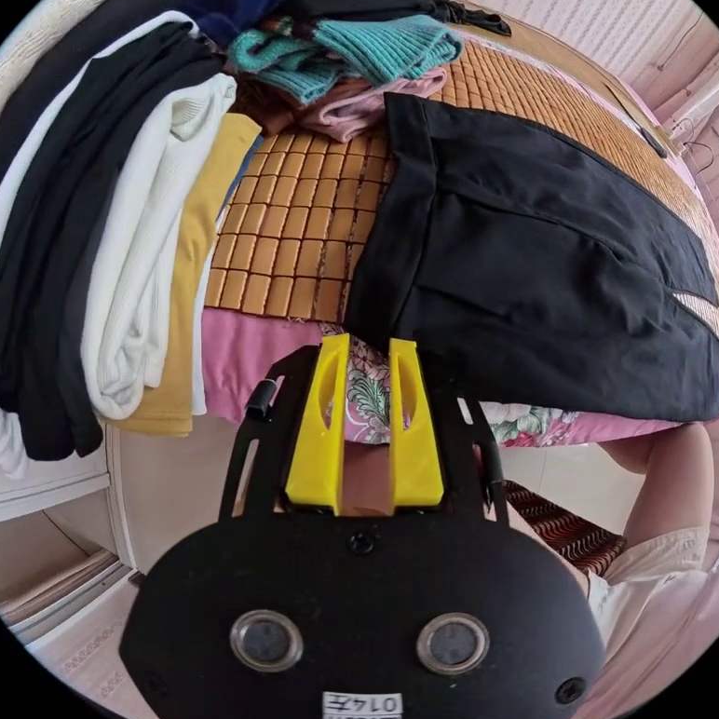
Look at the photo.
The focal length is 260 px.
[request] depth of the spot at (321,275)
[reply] Around 9.9 inches
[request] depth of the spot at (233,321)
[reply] Around 9.9 inches
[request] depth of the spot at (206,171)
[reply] Around 6.8 inches
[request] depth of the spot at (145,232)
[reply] Around 4.7 inches
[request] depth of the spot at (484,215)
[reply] Around 9.3 inches
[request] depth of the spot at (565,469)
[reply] Around 31.8 inches
